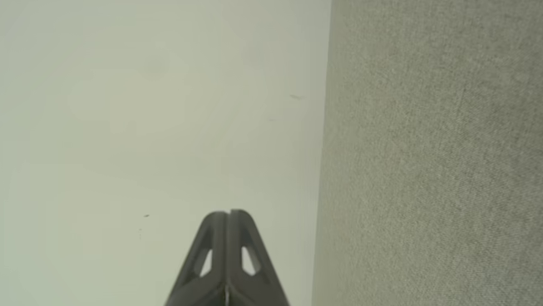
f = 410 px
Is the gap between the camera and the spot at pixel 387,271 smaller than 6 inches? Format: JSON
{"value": false}
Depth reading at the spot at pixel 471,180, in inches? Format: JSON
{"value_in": 7.8}
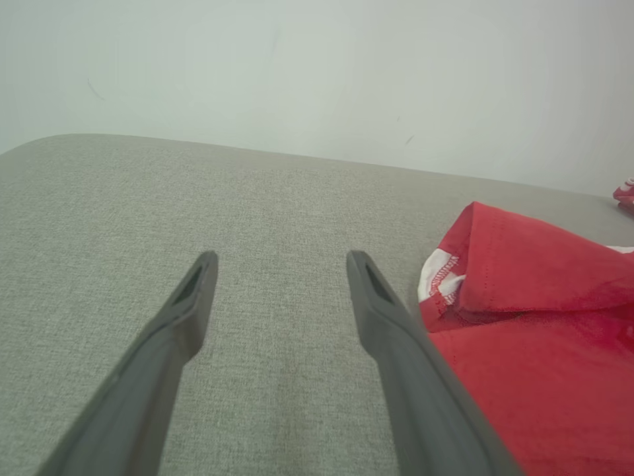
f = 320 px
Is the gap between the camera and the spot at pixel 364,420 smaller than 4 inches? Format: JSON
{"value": false}
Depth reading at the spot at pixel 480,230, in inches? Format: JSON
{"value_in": 9.2}
